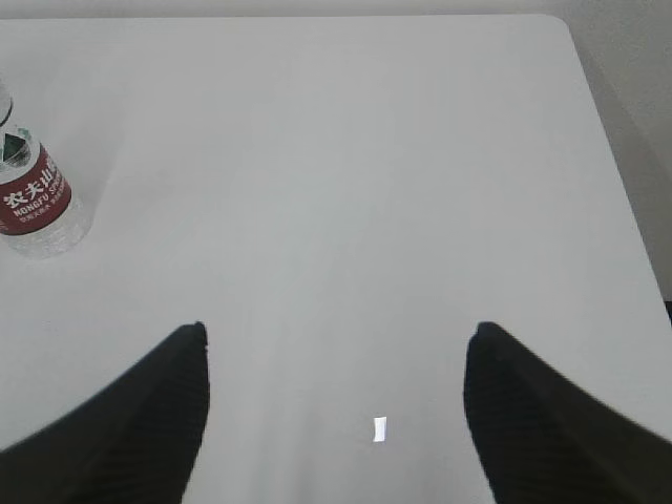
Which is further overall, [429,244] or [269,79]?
[269,79]

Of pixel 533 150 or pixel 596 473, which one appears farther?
pixel 533 150

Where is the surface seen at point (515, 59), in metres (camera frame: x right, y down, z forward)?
(0.188, -0.185, 0.552)

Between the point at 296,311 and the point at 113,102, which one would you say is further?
the point at 113,102

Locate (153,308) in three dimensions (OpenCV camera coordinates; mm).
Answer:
(-139, 56, 389)

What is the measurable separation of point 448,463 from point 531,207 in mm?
220

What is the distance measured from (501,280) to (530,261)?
30 mm

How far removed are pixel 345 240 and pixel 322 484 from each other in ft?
0.59

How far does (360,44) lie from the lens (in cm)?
58.1

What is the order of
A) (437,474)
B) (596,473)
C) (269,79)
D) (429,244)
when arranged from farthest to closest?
(269,79) > (429,244) > (437,474) > (596,473)

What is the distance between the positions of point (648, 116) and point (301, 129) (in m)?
0.48

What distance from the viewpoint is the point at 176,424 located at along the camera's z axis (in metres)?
0.10

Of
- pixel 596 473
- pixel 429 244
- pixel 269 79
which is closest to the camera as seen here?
pixel 596 473

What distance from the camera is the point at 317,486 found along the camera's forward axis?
1.022 ft

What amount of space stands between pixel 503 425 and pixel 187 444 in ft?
0.20

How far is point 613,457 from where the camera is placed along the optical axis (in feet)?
0.23

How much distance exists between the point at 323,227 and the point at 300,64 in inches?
8.89

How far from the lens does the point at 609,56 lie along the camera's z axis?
0.63 m

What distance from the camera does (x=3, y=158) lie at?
13.45 inches

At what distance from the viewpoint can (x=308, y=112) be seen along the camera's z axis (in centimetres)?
51.6

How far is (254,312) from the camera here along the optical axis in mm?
383

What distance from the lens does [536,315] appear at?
372mm

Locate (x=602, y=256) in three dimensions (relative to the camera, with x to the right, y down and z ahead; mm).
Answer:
(203, 18, 400)
